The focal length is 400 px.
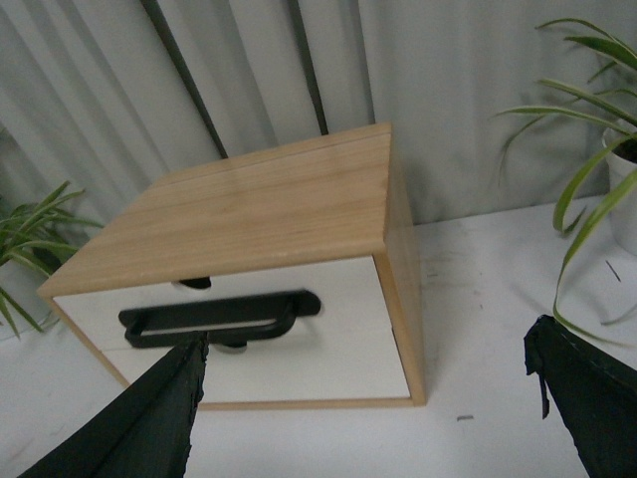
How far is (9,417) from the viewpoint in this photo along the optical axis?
1.826 feet

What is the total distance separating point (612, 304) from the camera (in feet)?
1.419

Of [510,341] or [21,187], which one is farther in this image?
[21,187]

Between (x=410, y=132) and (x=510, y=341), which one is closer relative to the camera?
(x=510, y=341)

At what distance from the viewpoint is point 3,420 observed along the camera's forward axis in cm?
55.4

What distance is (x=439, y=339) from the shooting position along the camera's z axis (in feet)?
1.514

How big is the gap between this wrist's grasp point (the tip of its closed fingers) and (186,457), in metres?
0.048

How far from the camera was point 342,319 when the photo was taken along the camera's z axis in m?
0.336

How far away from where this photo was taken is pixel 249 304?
335 millimetres

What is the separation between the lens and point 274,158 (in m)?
0.505

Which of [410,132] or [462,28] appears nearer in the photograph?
[462,28]

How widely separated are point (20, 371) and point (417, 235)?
0.677m

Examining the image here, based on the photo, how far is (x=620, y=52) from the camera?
45.5 cm

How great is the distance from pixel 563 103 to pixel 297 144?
34.6 centimetres

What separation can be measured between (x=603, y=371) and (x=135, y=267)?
363mm

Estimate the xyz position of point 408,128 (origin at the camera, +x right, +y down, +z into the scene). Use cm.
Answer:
(12.4, -16.0, 55.1)

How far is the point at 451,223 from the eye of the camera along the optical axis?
0.634 metres

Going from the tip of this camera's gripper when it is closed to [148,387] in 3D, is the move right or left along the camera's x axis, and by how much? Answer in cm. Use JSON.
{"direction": "left", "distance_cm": 4.1}

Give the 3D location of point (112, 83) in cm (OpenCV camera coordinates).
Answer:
(-29.3, -22.8, 55.8)

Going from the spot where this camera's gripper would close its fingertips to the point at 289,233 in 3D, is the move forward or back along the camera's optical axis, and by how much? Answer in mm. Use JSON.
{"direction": "forward", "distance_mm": 231}

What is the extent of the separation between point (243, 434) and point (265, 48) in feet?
1.497

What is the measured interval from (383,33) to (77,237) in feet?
2.186

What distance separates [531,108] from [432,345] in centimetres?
30.3

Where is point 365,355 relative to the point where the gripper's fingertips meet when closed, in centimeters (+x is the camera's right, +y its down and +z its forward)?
(3.4, 7.9, 26.0)

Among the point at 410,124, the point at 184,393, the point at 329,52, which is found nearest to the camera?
the point at 184,393

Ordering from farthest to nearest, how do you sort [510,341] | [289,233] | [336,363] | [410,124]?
[410,124] → [510,341] → [336,363] → [289,233]

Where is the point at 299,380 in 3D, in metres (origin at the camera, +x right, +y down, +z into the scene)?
(-0.021, 0.140, 0.404)
